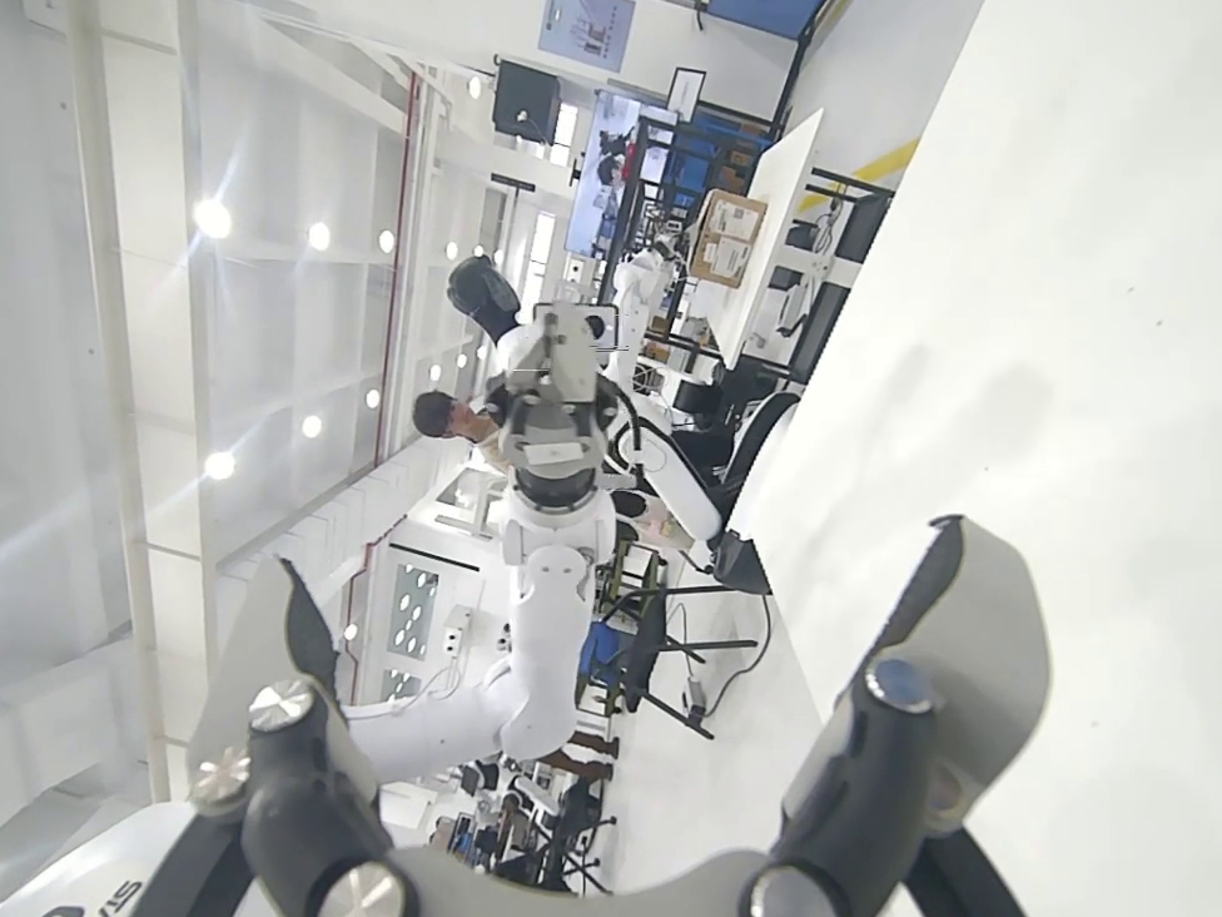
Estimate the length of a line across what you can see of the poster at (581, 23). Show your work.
Physical size ≈ 60.3 cm
Edges: (543, 13), (627, 35)
Size in pixels = √((627 − 543)² + (35 − 13)²) = 87 px
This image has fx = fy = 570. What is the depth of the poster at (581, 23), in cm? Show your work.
Depth = focal length × physical size / size in pixels = 570 × 60.3 / 87 = 395.1 cm
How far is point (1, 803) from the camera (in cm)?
342.7
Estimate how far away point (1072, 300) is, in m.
0.278
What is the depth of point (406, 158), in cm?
514.9
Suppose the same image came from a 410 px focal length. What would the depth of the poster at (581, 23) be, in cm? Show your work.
Depth = focal length × physical size / size in pixels = 410 × 60.3 / 87 = 284.2 cm
